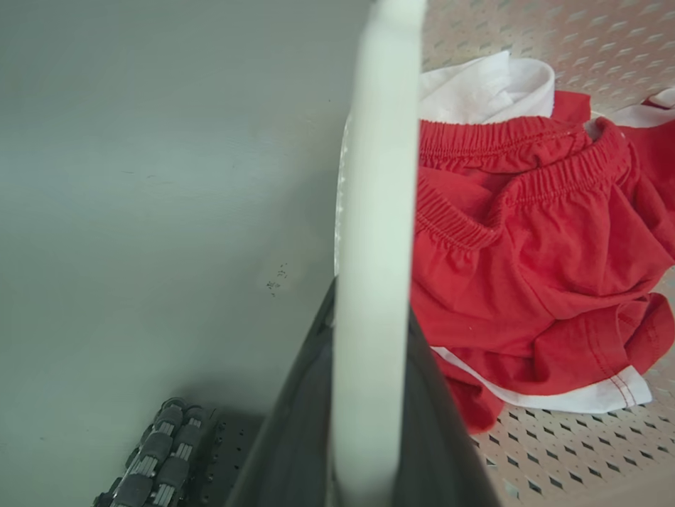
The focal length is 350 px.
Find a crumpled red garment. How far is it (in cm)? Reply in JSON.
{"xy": [546, 263], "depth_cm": 16.8}
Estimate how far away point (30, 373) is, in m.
0.32
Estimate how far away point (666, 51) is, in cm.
16.0
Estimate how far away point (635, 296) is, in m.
0.18
